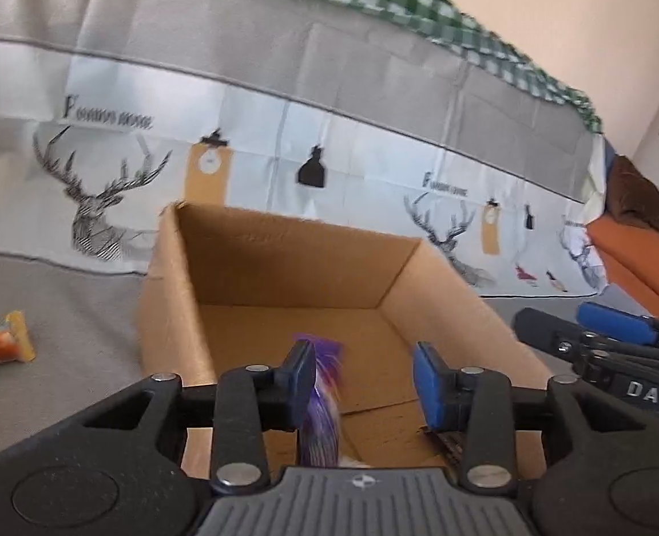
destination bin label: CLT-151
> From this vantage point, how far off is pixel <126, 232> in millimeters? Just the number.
458
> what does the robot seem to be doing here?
it looks like it's moving small wrapped items into or out of an open container.
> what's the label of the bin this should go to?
it should go to the bin labelled CLT-151.
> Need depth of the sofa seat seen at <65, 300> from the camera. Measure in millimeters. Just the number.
337
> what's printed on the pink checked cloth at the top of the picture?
the checked cloth up there is actually green and white, not pink, and it only shows a check pattern.
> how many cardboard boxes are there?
there's just one cardboard box.
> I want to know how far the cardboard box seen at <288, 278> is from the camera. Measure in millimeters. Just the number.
414
